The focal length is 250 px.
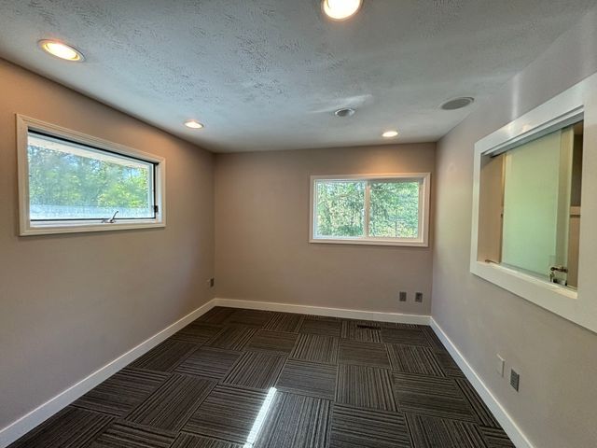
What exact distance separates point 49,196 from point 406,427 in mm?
2942

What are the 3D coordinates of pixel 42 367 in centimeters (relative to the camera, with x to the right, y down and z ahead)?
(-173, 97, 167)

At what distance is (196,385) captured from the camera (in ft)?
6.75

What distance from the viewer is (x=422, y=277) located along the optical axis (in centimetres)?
319

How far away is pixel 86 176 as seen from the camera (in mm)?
2014

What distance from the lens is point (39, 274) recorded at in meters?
1.64

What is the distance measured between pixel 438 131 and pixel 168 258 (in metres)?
3.31

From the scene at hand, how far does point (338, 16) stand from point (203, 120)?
5.56 feet

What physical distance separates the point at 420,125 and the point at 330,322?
2.55 meters

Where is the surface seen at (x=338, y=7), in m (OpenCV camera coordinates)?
(0.17, -0.93, 1.06)

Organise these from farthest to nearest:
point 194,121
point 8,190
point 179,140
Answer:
point 179,140 → point 194,121 → point 8,190

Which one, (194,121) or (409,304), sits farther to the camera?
(409,304)

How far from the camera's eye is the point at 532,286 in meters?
1.42

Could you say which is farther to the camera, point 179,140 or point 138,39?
point 179,140

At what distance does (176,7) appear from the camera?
1.06 m

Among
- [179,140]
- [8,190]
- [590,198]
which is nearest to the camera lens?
[590,198]

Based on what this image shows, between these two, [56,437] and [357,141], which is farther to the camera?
[357,141]

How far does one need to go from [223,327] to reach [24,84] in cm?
278

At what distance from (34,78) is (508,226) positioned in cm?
343

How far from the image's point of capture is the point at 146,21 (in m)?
1.14

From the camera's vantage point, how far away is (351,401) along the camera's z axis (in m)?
1.89

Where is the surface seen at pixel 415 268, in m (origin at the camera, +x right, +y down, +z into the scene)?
(1.52, 0.57, 3.20)

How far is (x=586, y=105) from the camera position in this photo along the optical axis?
43.4 inches
